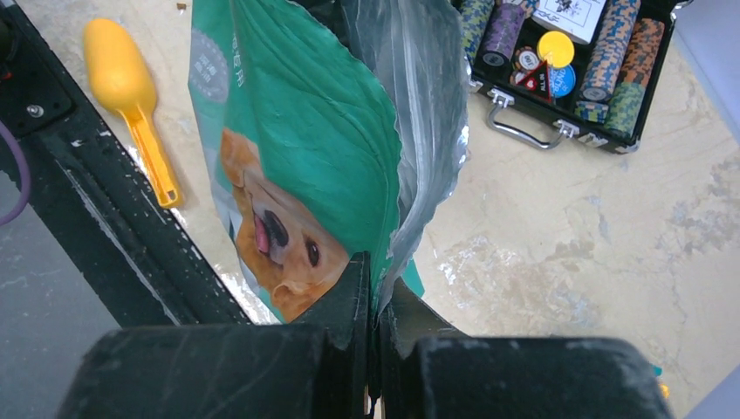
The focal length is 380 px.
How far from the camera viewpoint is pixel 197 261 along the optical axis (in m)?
0.44

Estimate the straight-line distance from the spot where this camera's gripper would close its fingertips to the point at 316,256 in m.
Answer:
0.04

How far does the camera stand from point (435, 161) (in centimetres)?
9.7

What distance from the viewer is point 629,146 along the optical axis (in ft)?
1.59

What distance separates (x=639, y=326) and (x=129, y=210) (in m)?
0.67

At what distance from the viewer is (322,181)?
137mm

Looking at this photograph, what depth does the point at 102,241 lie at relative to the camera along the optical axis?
0.42 meters

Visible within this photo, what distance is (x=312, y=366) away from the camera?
0.03 meters

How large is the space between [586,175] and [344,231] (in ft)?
1.58

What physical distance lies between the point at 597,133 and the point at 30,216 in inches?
26.48

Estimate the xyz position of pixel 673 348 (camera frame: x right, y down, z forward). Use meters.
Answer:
(0.418, 0.189, 0.528)

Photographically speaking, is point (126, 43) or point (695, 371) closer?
point (126, 43)

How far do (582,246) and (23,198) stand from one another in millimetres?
669

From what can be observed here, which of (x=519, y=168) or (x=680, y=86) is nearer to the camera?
(x=519, y=168)

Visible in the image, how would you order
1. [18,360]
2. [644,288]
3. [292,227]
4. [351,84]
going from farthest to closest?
1. [644,288]
2. [18,360]
3. [292,227]
4. [351,84]

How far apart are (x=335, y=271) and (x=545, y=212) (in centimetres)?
42.1

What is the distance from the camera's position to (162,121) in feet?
1.44

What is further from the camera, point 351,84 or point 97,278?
point 97,278

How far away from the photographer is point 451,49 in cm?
9.4

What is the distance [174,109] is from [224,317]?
249mm

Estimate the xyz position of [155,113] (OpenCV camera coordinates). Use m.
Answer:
(-0.258, -0.119, 0.438)

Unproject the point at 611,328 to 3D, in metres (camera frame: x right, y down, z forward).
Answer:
(0.321, 0.156, 0.514)

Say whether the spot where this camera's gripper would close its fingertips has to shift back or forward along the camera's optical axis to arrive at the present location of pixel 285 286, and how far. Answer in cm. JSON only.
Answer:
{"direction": "forward", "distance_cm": 5.0}

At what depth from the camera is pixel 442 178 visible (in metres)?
0.10

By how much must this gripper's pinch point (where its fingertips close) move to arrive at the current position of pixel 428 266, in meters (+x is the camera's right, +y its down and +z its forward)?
(0.067, 0.039, 0.331)

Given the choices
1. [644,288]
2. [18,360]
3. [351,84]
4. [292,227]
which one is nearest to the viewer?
[351,84]

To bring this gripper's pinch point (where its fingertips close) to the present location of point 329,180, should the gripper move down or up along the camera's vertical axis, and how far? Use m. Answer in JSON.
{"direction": "up", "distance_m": 0.038}
